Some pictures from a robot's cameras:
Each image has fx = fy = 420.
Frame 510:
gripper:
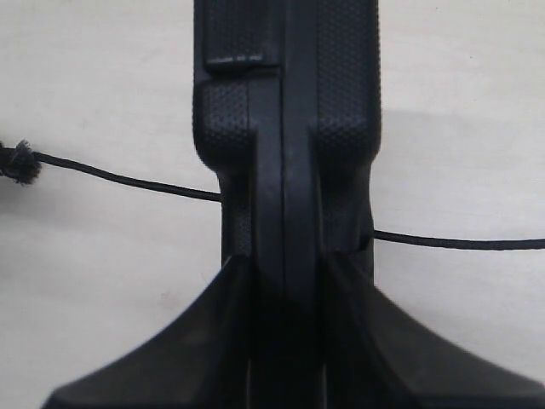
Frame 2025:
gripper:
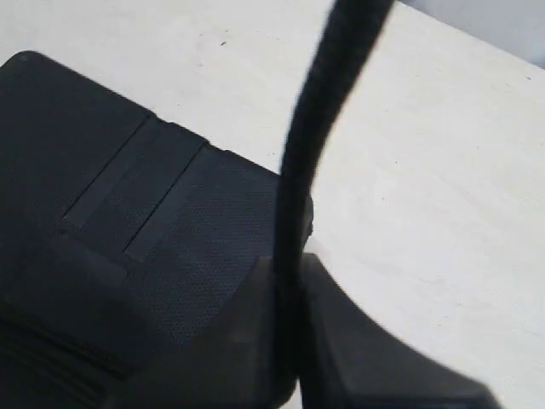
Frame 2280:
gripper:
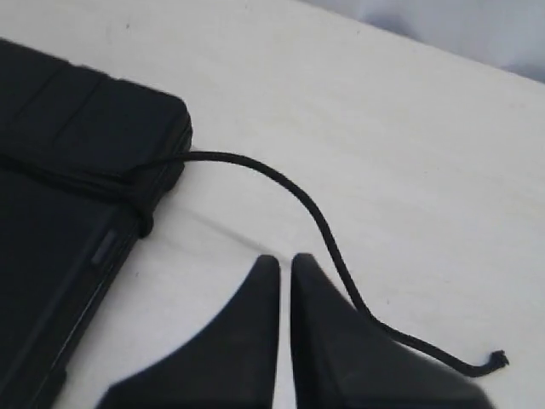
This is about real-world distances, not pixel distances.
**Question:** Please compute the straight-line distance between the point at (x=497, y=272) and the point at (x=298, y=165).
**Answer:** Roughly 19.0 centimetres.

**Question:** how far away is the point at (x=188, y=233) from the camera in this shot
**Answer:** I'd say 34.8 centimetres.

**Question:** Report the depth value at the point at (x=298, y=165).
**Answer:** I'd estimate 39.2 centimetres.

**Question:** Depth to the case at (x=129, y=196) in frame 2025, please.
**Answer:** I'd estimate 22.6 centimetres.

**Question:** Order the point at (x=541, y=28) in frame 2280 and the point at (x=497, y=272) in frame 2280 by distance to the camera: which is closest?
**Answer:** Going with the point at (x=497, y=272) in frame 2280.

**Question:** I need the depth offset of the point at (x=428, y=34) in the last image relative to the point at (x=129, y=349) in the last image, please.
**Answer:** Looks like 19.7 centimetres.

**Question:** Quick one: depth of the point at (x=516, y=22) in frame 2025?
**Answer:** I'd estimate 36.5 centimetres.

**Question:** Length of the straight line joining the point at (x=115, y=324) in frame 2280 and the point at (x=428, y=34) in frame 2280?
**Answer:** Best guess: 44.8 centimetres.

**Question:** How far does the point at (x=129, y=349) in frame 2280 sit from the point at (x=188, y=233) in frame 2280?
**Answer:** That's roughly 9.6 centimetres.

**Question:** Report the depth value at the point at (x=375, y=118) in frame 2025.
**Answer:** The point at (x=375, y=118) in frame 2025 sits about 33.9 centimetres away.

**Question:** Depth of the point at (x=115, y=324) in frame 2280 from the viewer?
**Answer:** Approximately 30.5 centimetres.

